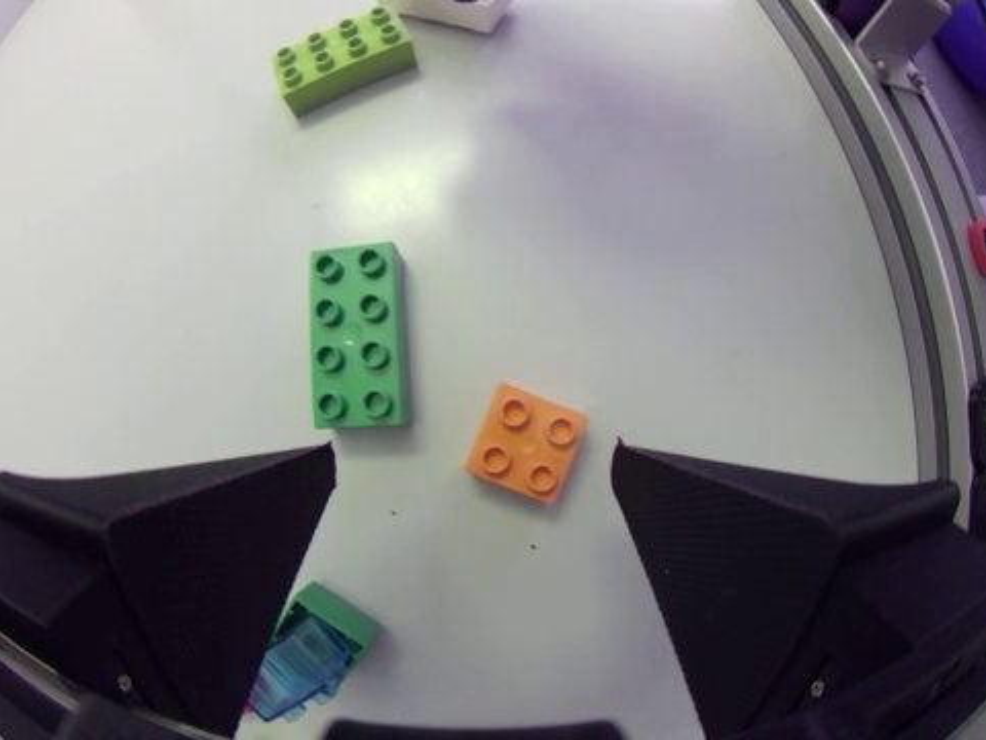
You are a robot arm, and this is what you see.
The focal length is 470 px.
1. Which side of the frame, left or right, would you cut away to lose the orange brick seen at 528,434 while keeping the small green brick seen at 352,54?
right
2. In a left-right mirrored copy of the photo, which side of the small green brick seen at 352,54 is the orange brick seen at 528,434 on, right or left?
left
